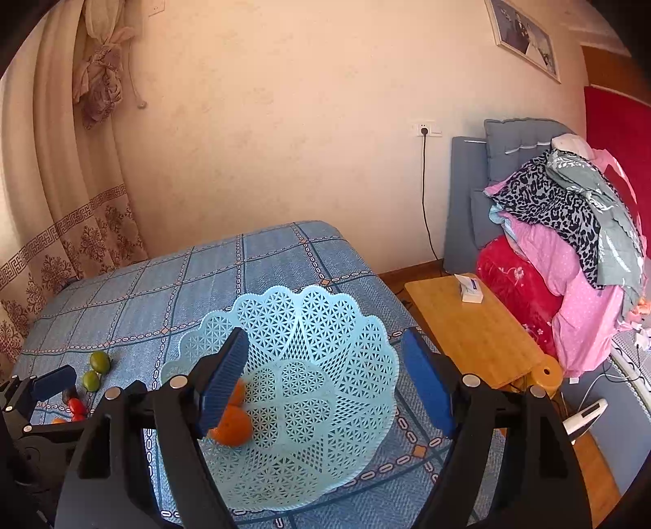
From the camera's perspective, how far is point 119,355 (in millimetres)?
266

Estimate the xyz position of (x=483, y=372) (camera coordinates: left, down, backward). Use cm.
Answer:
(-51.1, 33.3, -62.2)

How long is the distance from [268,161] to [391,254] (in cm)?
86.9

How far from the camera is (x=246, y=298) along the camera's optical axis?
26.8 centimetres

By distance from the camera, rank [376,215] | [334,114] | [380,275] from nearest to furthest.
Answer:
[334,114], [376,215], [380,275]

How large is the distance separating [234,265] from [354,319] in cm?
29.1

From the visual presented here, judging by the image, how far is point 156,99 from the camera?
0.74 metres

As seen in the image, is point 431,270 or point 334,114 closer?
point 334,114

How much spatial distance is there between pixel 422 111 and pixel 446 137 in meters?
0.22

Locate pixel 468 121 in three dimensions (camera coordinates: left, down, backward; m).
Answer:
(-0.866, -0.861, -1.110)

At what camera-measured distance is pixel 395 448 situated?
0.16 meters

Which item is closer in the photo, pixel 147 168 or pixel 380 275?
pixel 147 168

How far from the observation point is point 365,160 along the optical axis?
3.729 ft

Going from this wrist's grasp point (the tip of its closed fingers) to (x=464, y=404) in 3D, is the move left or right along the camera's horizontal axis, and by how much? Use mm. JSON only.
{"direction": "right", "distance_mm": 46}

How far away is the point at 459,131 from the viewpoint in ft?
3.72

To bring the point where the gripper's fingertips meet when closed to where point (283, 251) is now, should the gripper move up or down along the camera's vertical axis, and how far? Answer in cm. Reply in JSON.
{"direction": "up", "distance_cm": 6.6}

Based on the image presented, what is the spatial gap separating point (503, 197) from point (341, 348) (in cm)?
126.6

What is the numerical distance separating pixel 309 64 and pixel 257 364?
1168 mm

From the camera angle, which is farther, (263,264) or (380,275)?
(380,275)

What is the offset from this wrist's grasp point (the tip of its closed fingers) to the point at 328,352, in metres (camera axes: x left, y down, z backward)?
(-0.004, 0.049, -0.112)

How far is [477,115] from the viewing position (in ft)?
3.59

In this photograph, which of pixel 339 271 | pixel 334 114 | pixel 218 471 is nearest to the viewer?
pixel 218 471

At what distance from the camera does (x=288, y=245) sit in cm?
47.0

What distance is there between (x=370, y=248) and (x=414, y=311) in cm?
48.6

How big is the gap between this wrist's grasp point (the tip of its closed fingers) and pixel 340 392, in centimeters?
11.2

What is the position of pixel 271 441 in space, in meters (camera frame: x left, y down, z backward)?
(0.044, 0.151, -0.176)

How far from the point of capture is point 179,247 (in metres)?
1.12
